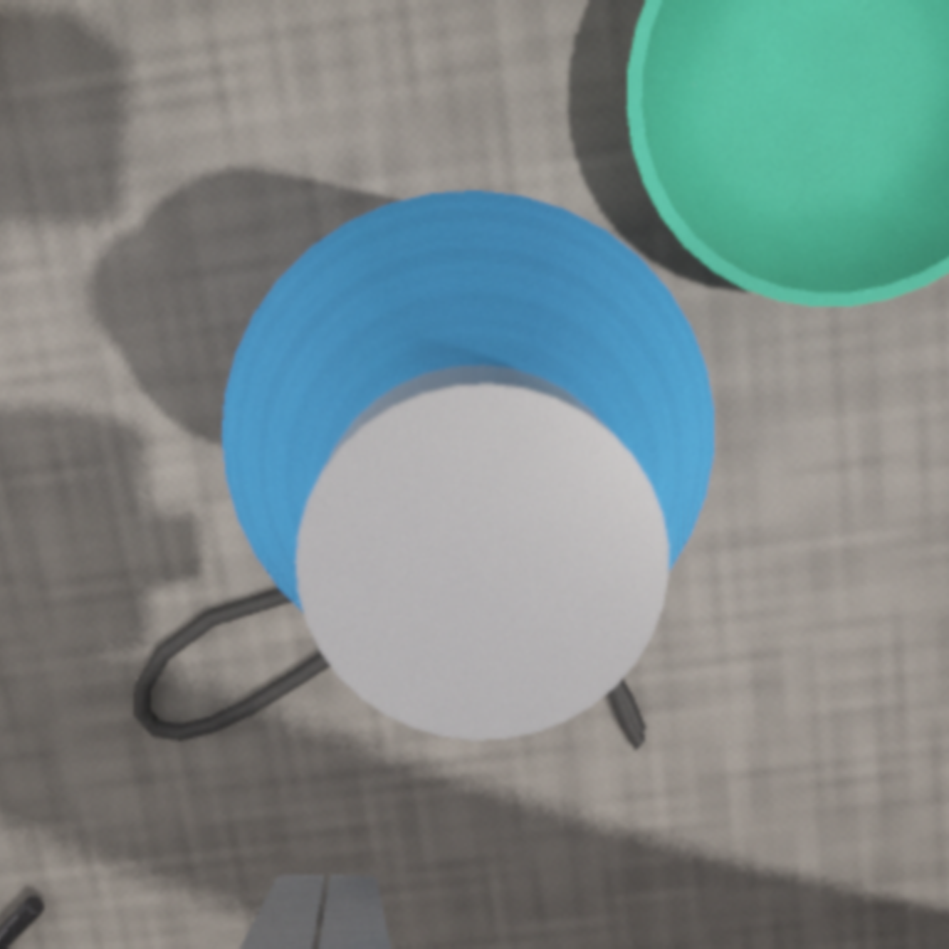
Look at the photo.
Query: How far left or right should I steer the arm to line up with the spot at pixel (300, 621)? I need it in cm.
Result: left 1.7 centimeters
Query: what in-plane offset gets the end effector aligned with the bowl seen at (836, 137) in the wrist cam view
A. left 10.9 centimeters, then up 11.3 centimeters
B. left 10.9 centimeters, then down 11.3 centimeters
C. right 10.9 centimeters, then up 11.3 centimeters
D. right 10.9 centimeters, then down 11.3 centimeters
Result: C.
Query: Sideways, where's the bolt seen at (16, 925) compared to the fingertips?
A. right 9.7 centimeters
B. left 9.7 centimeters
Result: B.
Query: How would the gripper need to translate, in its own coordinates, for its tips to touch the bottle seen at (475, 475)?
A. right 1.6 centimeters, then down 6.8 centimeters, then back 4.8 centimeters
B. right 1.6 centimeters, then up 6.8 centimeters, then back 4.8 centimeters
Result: B.
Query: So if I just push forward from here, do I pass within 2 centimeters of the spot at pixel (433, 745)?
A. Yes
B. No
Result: B.
